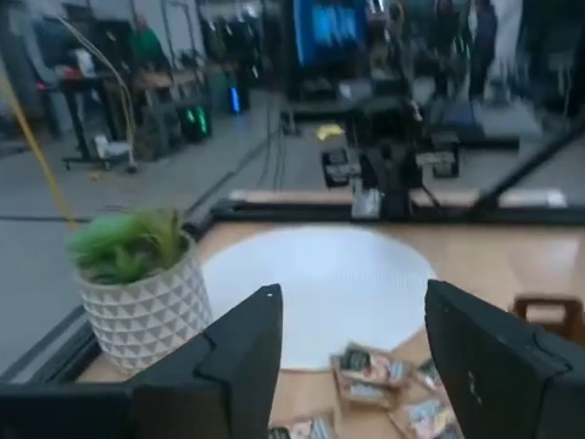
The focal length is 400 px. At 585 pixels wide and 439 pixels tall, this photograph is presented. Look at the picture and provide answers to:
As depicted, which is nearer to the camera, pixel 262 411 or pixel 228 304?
pixel 262 411

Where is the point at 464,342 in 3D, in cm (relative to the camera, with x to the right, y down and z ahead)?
(3.6, 2.5, 7.9)

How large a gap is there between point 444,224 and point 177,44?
4.44 m

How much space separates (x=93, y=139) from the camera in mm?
4135

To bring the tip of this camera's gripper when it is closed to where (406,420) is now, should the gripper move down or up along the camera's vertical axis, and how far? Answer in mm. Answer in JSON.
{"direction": "down", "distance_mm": 166}

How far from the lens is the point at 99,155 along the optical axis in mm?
4108

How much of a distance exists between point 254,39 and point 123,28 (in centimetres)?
138.1

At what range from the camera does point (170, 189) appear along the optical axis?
3.42 meters

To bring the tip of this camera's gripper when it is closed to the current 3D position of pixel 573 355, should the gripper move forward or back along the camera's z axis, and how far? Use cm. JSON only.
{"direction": "back", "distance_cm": 4.8}

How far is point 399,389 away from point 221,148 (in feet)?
14.08

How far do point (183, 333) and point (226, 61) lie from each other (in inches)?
184.51

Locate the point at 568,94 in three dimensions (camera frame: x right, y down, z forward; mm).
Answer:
(2635, -1195, 3616)

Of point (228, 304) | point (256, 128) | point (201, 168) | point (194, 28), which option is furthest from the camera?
point (256, 128)

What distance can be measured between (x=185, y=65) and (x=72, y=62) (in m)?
1.13

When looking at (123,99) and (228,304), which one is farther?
(123,99)

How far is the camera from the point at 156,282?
1.331 ft

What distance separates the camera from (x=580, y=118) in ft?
2.02

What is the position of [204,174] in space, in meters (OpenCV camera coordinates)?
(-0.811, -0.409, 3.704)

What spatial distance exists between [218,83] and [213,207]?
4223 mm

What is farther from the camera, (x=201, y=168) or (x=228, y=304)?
(x=201, y=168)

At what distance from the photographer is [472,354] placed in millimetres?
76

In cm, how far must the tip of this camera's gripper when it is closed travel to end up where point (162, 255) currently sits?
35.9

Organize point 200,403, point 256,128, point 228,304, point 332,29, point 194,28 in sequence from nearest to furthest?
point 200,403 < point 228,304 < point 332,29 < point 194,28 < point 256,128

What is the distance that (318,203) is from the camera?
842 millimetres

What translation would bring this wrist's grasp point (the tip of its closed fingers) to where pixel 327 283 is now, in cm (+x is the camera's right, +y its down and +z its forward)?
(3.6, 7.5, 47.8)

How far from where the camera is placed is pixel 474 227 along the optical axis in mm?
711

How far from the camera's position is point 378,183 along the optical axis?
0.52 meters
